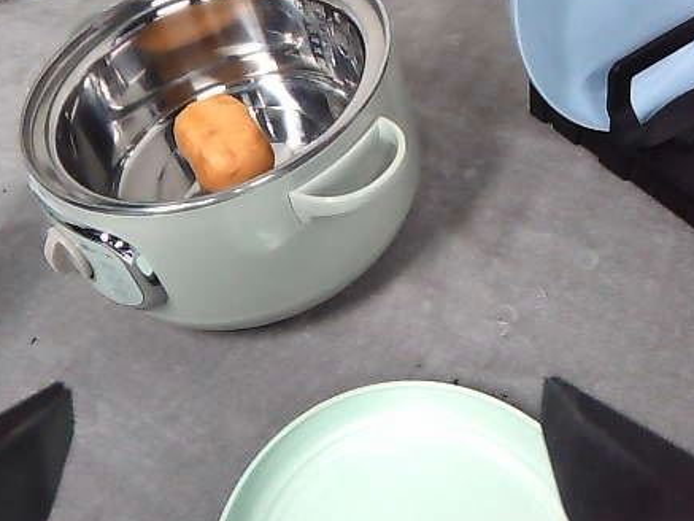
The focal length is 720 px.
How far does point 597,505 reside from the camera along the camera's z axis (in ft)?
0.357

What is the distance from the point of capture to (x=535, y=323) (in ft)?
1.446

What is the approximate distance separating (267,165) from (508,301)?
17.5 cm

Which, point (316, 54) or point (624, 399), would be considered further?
point (316, 54)

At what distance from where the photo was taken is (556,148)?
522mm

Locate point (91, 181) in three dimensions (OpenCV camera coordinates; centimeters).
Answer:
(-16.7, -5.1, 46.0)

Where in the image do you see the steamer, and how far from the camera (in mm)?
(248,250), 395 mm

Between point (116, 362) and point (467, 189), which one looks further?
point (467, 189)

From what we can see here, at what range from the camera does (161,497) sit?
41.9cm

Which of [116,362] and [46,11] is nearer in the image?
[116,362]

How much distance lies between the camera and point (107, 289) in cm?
43.7

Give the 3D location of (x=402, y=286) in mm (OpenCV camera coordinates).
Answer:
(36, 17, 475)

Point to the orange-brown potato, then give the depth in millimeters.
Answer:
[221, 142], 453 millimeters

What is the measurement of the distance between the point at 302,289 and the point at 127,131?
0.187 m

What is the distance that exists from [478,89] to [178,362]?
0.315m

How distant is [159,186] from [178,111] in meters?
0.058

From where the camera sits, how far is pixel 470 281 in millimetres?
467

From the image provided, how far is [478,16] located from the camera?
2.075 feet

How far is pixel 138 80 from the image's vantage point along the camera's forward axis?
505 millimetres
